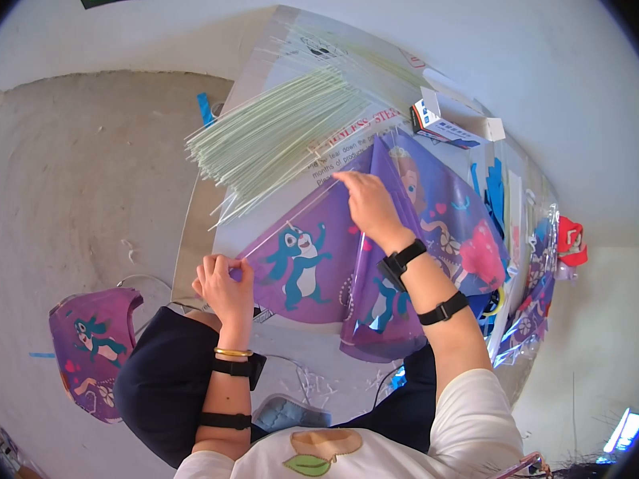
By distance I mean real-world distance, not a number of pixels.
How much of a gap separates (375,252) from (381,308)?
0.405 ft

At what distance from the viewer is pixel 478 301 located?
514 mm

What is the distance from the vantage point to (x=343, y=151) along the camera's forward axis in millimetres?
484

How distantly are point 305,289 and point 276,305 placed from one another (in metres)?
0.064

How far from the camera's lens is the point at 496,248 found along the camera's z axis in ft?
1.684

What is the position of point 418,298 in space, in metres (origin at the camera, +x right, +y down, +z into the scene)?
(0.154, 0.091, 0.351)

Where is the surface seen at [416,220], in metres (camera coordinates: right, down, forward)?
(0.213, -0.042, 0.511)

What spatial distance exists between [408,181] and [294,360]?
81.2 centimetres

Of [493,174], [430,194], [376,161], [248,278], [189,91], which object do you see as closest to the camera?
[248,278]

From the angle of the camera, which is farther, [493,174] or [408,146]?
[493,174]

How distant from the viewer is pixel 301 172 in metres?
0.458

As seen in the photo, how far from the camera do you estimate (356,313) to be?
0.475 m

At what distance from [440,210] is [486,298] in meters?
0.260

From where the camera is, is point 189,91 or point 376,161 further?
point 189,91

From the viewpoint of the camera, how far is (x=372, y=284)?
0.480 meters

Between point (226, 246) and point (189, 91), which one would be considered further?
point (189, 91)

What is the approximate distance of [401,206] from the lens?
493 millimetres

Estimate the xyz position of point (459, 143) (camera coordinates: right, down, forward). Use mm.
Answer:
(382, -260, 554)

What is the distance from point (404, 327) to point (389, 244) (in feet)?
0.843

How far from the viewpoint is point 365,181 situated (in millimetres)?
402

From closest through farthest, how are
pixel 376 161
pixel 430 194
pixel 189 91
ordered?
pixel 376 161
pixel 430 194
pixel 189 91

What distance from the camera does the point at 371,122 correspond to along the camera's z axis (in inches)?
19.90

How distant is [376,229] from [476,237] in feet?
1.093
